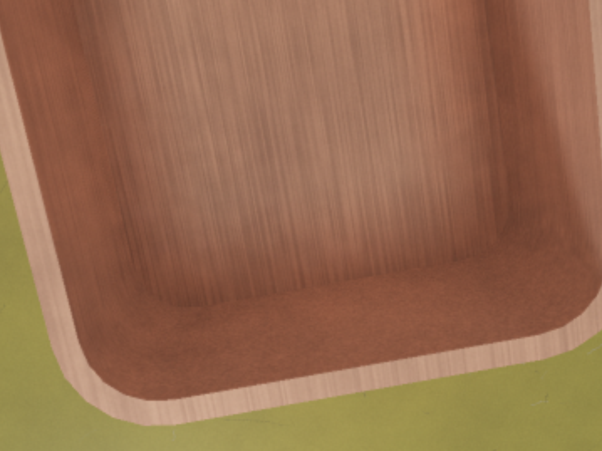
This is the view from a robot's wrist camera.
<question>Between the surface at (507, 361) and the bin near (304, 148), which is at greater depth?
a) the bin near (304, 148) b) the surface at (507, 361)</question>
<answer>a</answer>
<question>Along the viewing direction, how far away is the surface at (436, 180)?
a) 28.8 cm b) 49.4 cm c) 84.7 cm</question>
<answer>a</answer>
<question>Not the pixel distance, the real one: how far is the bin near (304, 148) from the surface at (507, 361)?
a) 18.6 cm b) 11.6 cm c) 7.3 cm</question>
<answer>b</answer>
<question>Let me know the depth of the surface at (190, 196).
a) 50.0 cm b) 28.4 cm</question>
<answer>b</answer>
<question>Can you tell how far the surface at (27, 299) is from the camera?
a) 50.3 cm b) 29.3 cm</question>
<answer>b</answer>
<question>What distance separates the surface at (203, 433) from the camera?
a) 30.9 cm b) 59.8 cm</question>
<answer>a</answer>
<question>Give me the range from the camera to the surface at (22, 379).
a) 18.4 cm b) 48.9 cm c) 30.0 cm</question>
<answer>c</answer>
<question>Check: the surface at (205, 186) nearer than 60 cm to camera?
a) Yes b) No</question>
<answer>a</answer>
